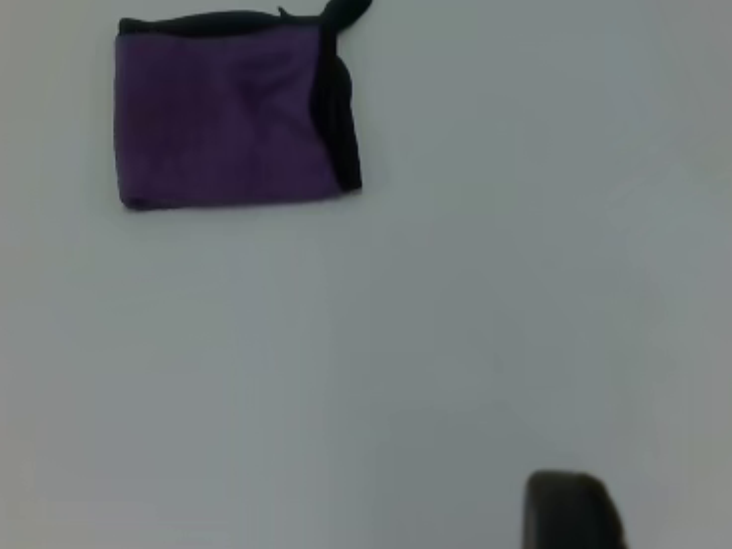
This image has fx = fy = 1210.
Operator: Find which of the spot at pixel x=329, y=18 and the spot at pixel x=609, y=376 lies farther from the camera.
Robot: spot at pixel x=329, y=18
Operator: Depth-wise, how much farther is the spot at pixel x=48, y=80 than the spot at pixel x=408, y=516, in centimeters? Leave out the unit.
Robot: 11.3
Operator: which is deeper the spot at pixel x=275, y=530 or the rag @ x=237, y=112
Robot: rag @ x=237, y=112
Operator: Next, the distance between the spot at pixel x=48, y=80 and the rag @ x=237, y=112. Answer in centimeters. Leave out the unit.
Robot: 10.0
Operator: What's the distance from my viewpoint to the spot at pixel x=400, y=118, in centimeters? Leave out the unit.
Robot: 57.8
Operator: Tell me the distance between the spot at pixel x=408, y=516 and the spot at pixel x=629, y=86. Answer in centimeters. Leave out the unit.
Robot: 24.2
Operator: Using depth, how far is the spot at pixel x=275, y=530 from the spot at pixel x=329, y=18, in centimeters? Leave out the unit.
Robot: 26.3
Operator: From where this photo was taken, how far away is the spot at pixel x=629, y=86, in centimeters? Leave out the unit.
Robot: 58.7
